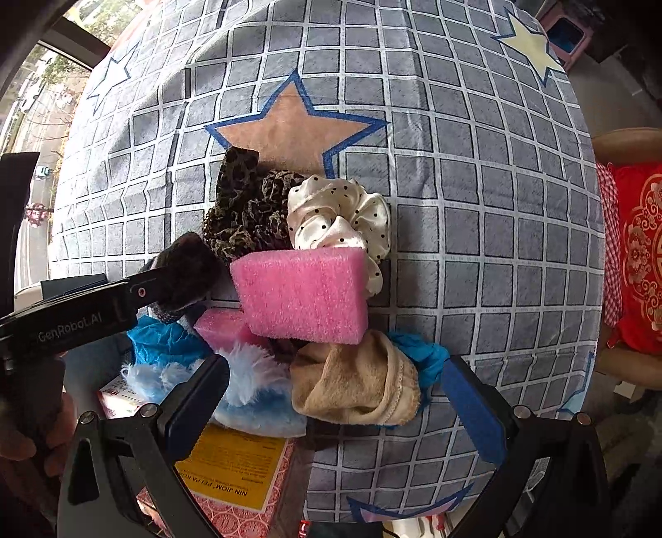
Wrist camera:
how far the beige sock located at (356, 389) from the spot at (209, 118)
~25.7 centimetres
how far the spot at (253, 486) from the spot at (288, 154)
~22.9 centimetres
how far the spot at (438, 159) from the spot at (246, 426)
~23.8 centimetres
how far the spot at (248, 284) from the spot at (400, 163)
~14.5 centimetres
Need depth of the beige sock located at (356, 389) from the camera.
~12.7 centimetres
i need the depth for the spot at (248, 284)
~13.1 centimetres
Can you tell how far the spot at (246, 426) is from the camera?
~13.2 centimetres
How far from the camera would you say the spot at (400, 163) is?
~18.1 centimetres
